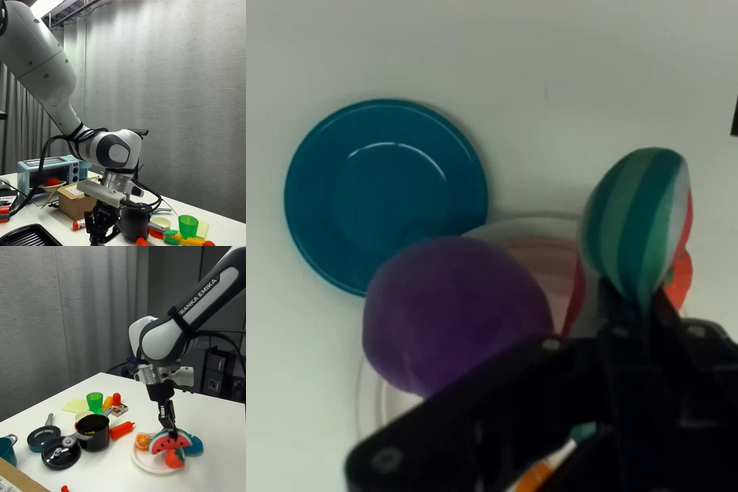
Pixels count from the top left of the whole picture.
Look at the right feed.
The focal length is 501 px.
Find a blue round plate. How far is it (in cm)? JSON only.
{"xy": [367, 183], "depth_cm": 25.5}
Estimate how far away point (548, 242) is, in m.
0.270
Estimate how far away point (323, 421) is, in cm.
25.7
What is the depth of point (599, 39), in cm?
27.7
